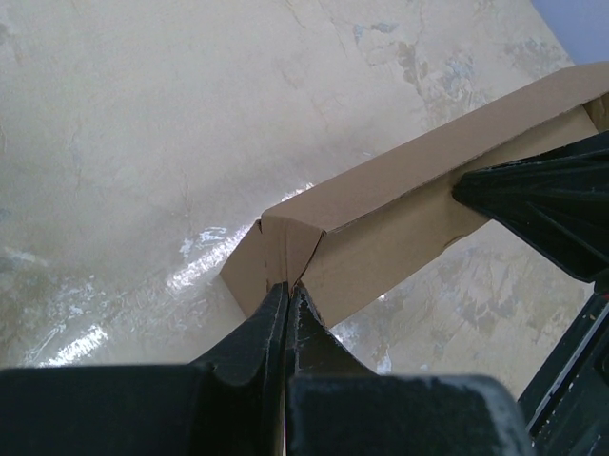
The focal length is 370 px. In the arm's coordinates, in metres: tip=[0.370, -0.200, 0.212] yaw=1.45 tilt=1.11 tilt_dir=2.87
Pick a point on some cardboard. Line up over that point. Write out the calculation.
Cardboard: at (356, 233)
Going straight down, the gripper lands at: (233, 309)
Error right in the picture ≈ 0.039 m
Error up in the picture ≈ 0.031 m
Picture right, in the arm's axes = (cos(yaw), sin(yaw)) = (cos(1.45), sin(1.45)) = (0.121, 0.993)
Picture up, in the arm's axes = (-sin(yaw), cos(yaw)) = (-0.993, 0.121)
Move = error right × picture right + error up × picture up = 0.039 × (0.121, 0.993) + 0.031 × (-0.993, 0.121) = (-0.026, 0.042) m
Goal = tip + move = (0.370, -0.200) + (-0.026, 0.042) = (0.344, -0.158) m
Length of the move = √((-0.026)² + 0.042²) = 0.049 m
Lined up before moving (within 0.02 m)? 0.049 ≥ 0.02, so no
